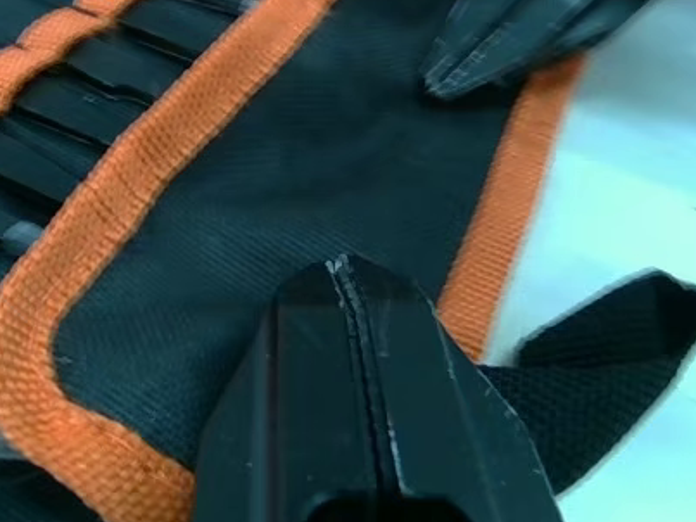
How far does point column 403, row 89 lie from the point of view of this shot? Around 13.4 cm.
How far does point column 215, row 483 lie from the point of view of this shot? Around 6.1 cm.
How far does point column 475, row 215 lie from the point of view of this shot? Around 12.2 cm.
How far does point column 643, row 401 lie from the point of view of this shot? Around 9.4 cm.
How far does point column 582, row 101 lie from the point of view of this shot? Around 15.1 cm.
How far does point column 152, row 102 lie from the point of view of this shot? Around 12.0 cm.
